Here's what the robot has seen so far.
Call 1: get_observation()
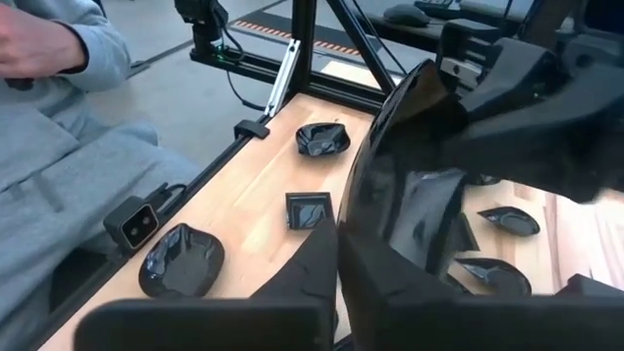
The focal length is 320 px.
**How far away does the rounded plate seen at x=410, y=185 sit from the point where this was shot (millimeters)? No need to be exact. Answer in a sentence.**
The distance from the camera to the rounded plate seen at x=410, y=185 is 128 mm.

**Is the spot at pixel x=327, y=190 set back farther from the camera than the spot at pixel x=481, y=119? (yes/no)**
Yes

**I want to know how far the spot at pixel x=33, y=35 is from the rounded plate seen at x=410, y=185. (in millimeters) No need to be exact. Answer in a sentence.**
From the spot at pixel x=33, y=35 to the rounded plate seen at x=410, y=185 it is 516 mm.

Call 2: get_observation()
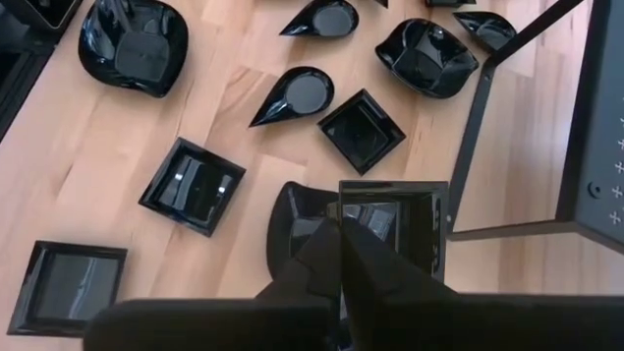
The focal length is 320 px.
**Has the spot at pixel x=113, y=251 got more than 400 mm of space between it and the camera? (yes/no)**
No

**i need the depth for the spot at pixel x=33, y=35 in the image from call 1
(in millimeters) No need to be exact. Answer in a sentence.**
The z-distance from the camera to the spot at pixel x=33, y=35 in the image from call 1 is 403 mm.

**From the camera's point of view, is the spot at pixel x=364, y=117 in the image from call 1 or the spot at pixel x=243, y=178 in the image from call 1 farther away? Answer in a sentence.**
Of the spot at pixel x=243, y=178 in the image from call 1 and the spot at pixel x=364, y=117 in the image from call 1, the more remote from the camera is the spot at pixel x=364, y=117 in the image from call 1.

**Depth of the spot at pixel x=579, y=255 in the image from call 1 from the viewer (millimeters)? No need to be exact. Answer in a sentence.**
Judging by eye, the spot at pixel x=579, y=255 in the image from call 1 is 425 mm from the camera.

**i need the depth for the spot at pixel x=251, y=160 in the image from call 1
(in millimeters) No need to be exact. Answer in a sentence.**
The scene depth at the spot at pixel x=251, y=160 in the image from call 1 is 509 mm.

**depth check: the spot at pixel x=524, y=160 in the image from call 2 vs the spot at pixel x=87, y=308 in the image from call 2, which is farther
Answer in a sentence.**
As for the spot at pixel x=524, y=160 in the image from call 2 and the spot at pixel x=87, y=308 in the image from call 2, the farther away is the spot at pixel x=524, y=160 in the image from call 2.

